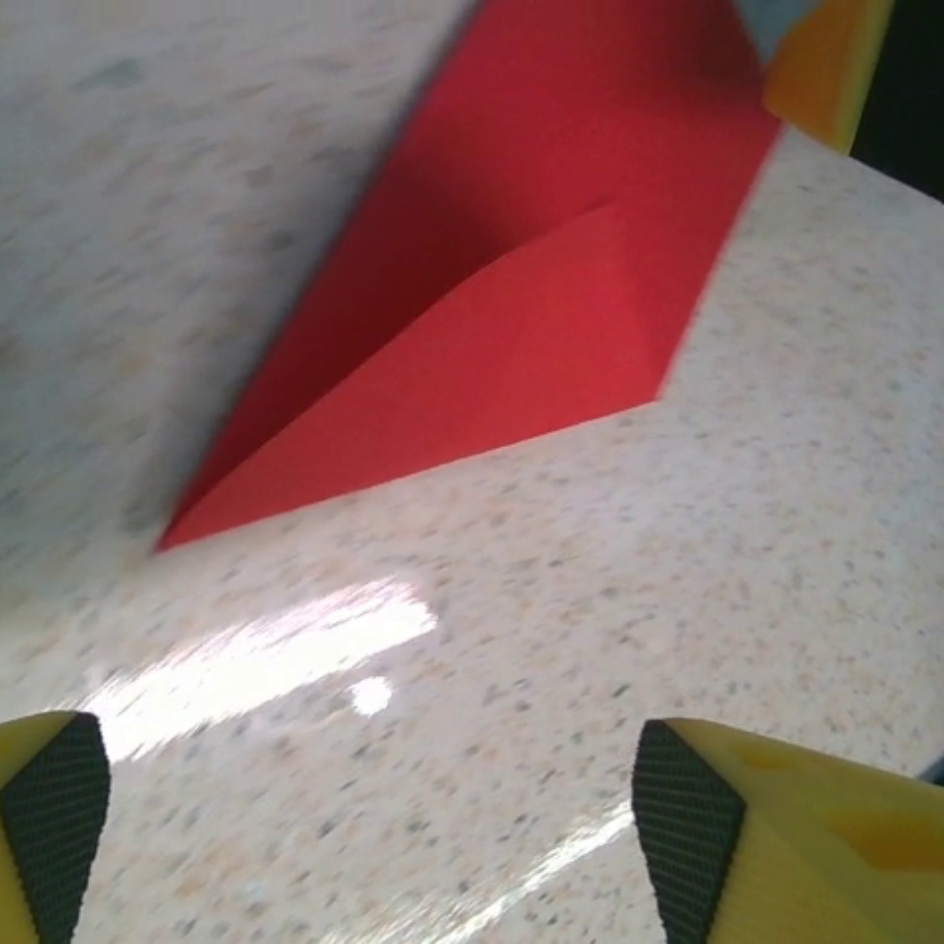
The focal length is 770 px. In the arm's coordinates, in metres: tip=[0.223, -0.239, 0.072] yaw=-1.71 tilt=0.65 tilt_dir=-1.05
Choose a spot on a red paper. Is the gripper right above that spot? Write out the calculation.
Red paper: at (506, 290)
Where the gripper would land: (205, 623)
Error right in the image ≈ 0.070 m
Error up in the image ≈ 0.067 m
Image right, in the arm's axes = (cos(yaw), sin(yaw)) = (cos(-1.71), sin(-1.71)) = (-0.139, -0.990)
Image up, in the arm's axes = (-sin(yaw), cos(yaw)) = (0.990, -0.139)
Move = error right · image right + error up · image up = 0.070 · (-0.139, -0.990) + 0.067 · (0.990, -0.139) = (0.057, -0.079) m
New position = tip + move = (0.223, -0.239) + (0.057, -0.079) = (0.280, -0.318) m
Length of the move = √(0.057² + (-0.079)²) = 0.097 m
Lined up (within 0.02 m)? 0.097 ≥ 0.02, so no
